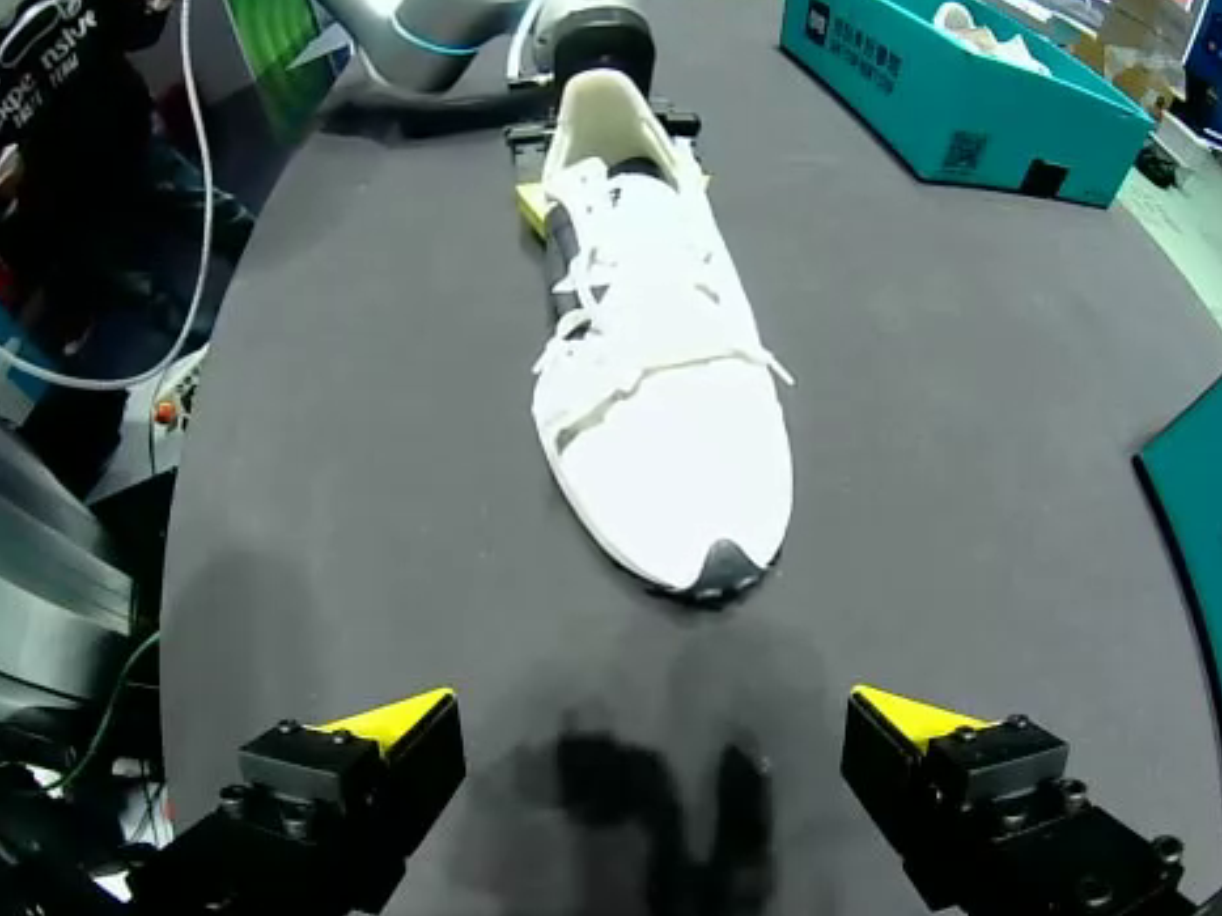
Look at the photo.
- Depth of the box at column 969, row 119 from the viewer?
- 32.5 cm
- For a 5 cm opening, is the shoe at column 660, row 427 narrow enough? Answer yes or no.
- No
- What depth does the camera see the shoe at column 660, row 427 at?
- 20.7 cm
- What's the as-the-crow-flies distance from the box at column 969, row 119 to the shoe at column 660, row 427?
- 40.8 cm
